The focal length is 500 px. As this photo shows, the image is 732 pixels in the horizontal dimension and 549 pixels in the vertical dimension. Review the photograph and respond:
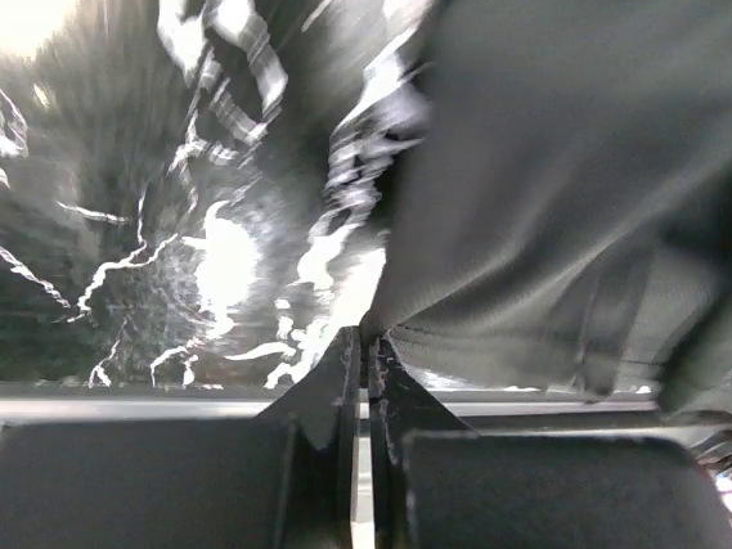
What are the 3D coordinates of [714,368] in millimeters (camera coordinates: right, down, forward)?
(214, 58, 301)

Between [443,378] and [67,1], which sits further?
[443,378]

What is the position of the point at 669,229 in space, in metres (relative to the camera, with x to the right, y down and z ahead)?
(0.128, -0.019, 0.209)

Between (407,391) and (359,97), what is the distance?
0.250ft

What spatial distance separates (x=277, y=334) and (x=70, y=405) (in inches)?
3.20

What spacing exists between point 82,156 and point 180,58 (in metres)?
0.036

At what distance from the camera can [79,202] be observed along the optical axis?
0.433ft

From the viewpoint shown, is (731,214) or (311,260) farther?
(731,214)

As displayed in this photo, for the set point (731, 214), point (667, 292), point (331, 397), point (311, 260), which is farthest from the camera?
point (667, 292)

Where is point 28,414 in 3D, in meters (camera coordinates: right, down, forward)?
(-0.124, 0.052, 0.184)

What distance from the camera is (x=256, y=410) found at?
8.6 centimetres

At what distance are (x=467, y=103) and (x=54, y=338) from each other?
15.0 cm

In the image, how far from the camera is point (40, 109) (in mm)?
114

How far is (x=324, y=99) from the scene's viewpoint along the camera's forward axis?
0.419 feet

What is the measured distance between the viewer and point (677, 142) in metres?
0.171

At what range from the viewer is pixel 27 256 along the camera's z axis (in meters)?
0.140

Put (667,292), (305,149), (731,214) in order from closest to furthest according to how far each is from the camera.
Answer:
(305,149)
(731,214)
(667,292)

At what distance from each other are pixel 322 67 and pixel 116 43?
0.045 meters

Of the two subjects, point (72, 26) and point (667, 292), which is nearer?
point (72, 26)

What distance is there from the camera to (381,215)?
15.9 cm

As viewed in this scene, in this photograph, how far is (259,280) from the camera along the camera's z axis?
0.550ft

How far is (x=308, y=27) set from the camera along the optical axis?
11.4 centimetres

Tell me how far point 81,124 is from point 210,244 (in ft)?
0.156
